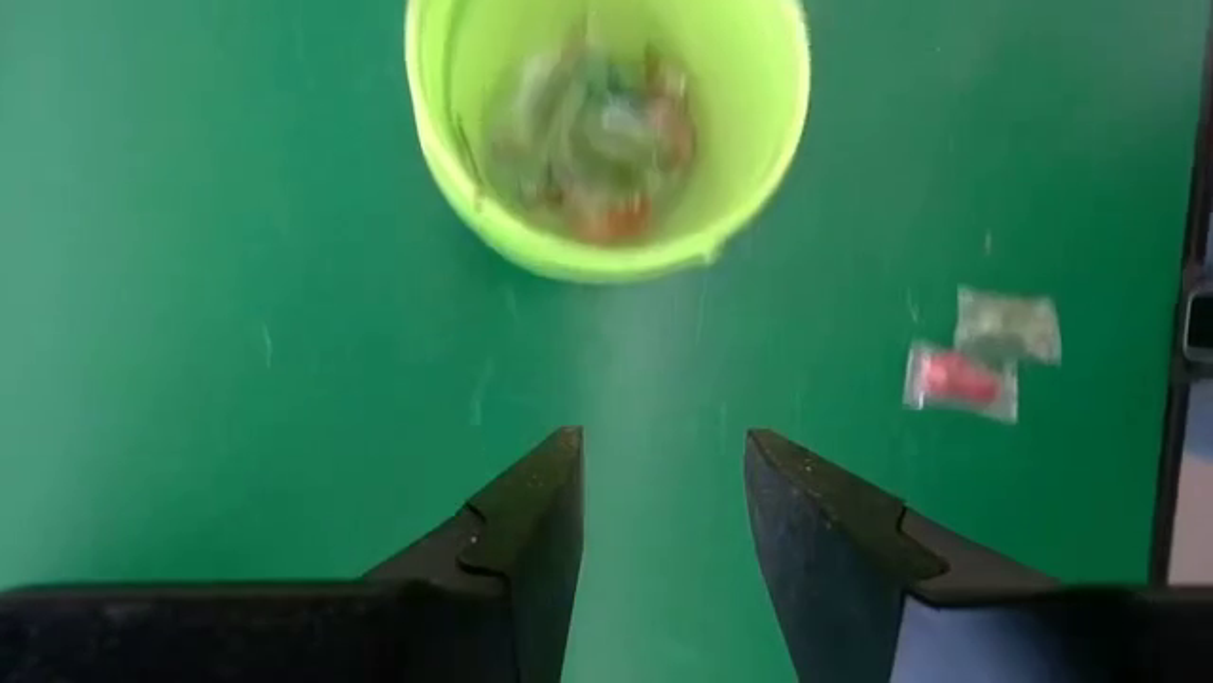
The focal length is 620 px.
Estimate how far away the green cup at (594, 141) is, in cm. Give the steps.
Real span ~ 13.7 cm
Edges: (419, 141), (796, 141)
Span in pixels = 796 - 419 = 377 px
Depth = focal length * real span / span in pixels = 620 * 13.7 / 377 = 22.5 cm
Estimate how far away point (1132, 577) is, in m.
0.407
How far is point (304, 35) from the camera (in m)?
0.308
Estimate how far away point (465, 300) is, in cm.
32.7
